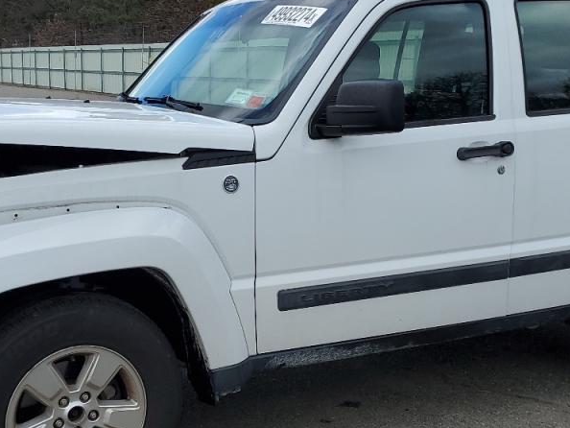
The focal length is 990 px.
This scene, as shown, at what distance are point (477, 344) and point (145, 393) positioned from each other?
2669 mm

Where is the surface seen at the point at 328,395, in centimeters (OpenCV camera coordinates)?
(22, 90, 483)

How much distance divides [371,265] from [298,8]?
1.17 meters

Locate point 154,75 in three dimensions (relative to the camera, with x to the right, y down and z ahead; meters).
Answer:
(-0.64, -0.68, 4.88)

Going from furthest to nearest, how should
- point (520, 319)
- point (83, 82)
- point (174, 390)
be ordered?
point (83, 82) > point (520, 319) > point (174, 390)

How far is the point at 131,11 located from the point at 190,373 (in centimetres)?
4193

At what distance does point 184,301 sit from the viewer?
3552 mm

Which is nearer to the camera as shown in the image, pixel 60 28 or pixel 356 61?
pixel 356 61

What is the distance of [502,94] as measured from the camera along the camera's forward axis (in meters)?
4.25

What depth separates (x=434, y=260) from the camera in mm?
4111

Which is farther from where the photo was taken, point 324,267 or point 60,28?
point 60,28

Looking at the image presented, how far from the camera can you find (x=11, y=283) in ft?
10.5

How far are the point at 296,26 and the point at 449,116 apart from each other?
0.74 m

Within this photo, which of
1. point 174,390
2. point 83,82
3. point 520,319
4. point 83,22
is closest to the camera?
point 174,390

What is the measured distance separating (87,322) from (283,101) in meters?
1.15

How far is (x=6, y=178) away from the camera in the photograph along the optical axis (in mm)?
3313

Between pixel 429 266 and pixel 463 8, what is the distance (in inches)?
43.9

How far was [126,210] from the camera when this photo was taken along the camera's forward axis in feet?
11.3

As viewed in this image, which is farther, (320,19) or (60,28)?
(60,28)

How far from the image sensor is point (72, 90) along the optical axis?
40374 mm

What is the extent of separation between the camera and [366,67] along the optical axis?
3.98m

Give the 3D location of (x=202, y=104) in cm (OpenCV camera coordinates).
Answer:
(-35, -46, 421)

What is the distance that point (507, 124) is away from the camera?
13.9 feet
